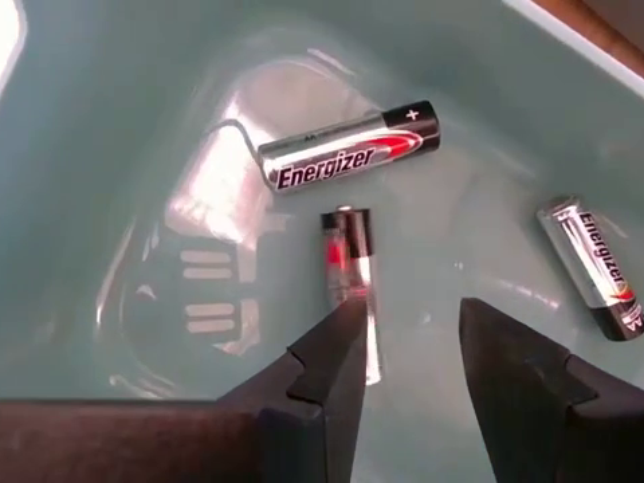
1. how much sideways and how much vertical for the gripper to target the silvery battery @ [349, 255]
left by 18 millimeters, then up by 10 millimeters
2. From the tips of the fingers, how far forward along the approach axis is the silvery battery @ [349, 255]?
~23 millimeters
